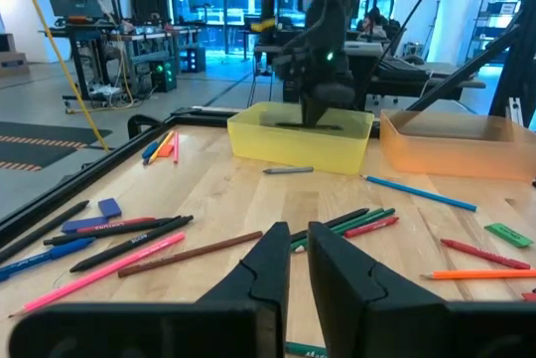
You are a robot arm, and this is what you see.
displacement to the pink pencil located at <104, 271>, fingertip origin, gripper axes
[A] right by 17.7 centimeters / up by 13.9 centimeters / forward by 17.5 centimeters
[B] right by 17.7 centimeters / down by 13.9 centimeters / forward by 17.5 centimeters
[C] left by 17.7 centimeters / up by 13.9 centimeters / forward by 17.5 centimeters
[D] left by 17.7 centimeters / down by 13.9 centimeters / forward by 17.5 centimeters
[D] left by 17.7 centimeters / down by 13.9 centimeters / forward by 17.5 centimeters
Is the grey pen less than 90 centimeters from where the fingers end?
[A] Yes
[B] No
[A] Yes
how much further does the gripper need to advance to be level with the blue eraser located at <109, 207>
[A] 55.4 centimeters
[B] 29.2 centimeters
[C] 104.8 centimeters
[B] 29.2 centimeters
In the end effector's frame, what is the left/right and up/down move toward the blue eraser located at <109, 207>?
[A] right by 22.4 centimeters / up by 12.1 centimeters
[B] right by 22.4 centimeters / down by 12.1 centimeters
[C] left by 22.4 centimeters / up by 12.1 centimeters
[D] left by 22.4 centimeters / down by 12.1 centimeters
[D] left by 22.4 centimeters / down by 12.1 centimeters
